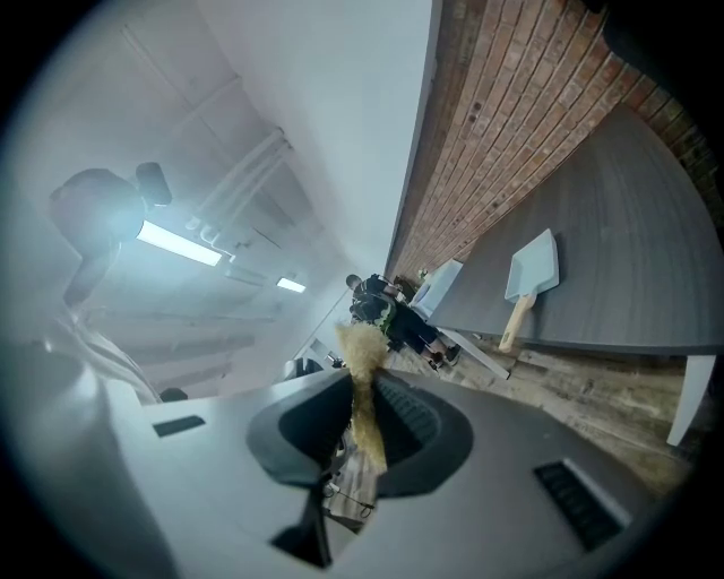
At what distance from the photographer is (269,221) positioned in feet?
7.341

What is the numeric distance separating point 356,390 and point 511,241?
0.860 meters

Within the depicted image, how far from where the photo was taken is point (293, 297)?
4614 millimetres

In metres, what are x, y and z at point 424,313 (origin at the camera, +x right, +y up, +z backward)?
(0.644, -0.282, -1.634)

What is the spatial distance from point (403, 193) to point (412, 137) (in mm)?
515

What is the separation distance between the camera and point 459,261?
159.3 centimetres

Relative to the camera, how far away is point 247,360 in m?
3.876

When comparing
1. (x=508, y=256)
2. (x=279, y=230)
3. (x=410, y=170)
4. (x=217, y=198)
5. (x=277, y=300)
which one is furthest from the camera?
(x=277, y=300)

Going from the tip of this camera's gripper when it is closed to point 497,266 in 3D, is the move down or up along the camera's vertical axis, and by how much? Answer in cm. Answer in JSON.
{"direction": "up", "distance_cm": 13.5}

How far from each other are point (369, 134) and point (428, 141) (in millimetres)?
354

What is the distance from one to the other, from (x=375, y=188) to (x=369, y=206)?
31.1 centimetres

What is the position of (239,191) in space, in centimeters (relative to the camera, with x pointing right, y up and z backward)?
(-128.0, 99.5, -145.2)

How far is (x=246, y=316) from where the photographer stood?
3374mm

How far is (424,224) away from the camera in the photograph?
1507 millimetres

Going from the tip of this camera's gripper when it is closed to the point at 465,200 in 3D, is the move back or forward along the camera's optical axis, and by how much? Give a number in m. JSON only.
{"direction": "forward", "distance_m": 0.859}

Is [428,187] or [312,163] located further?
[312,163]

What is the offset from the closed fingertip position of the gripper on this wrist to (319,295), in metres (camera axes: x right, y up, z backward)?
(-1.154, -0.235, -4.679)

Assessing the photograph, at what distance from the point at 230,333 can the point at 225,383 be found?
5.276 ft

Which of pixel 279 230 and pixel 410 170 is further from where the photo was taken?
pixel 279 230

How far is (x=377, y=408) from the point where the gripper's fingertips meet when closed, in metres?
0.033

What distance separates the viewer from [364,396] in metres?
0.098

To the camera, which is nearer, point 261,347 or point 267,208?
point 267,208

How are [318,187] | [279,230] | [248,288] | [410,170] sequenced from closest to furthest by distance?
[410,170]
[318,187]
[279,230]
[248,288]

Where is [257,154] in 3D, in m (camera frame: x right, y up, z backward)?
(-1.024, 1.309, -1.299)

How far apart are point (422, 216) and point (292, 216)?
205.6 cm

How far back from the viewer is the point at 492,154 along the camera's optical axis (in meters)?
0.588

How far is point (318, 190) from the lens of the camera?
6.769ft
